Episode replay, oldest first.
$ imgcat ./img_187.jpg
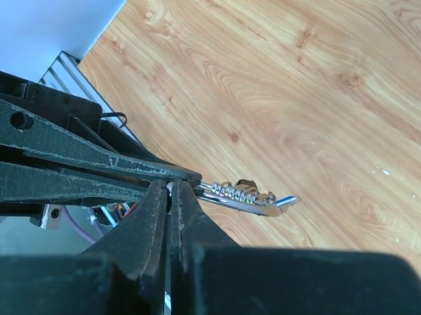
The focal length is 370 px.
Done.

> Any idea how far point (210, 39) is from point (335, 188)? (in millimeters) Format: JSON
{"estimate_mm": 294}
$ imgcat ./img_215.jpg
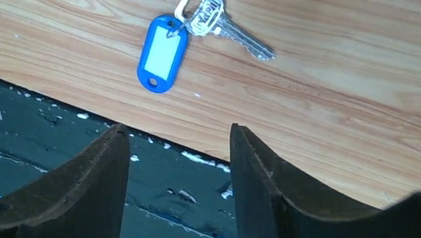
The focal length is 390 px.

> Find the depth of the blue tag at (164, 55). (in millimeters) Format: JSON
{"estimate_mm": 207}
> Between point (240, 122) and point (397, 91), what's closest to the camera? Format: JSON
{"estimate": "point (397, 91)"}
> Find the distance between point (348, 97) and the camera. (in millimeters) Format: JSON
{"estimate_mm": 198}
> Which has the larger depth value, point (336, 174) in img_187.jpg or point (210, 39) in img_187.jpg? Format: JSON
{"estimate": "point (210, 39) in img_187.jpg"}
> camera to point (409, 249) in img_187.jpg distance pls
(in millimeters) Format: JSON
{"estimate_mm": 443}
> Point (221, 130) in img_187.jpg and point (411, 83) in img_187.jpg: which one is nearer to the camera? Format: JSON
{"estimate": "point (411, 83) in img_187.jpg"}
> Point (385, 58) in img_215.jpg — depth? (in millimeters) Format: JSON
{"estimate_mm": 182}
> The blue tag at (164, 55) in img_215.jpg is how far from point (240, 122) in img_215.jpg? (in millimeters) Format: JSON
{"estimate_mm": 57}
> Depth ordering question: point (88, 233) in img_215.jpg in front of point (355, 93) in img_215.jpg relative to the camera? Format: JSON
{"estimate": true}
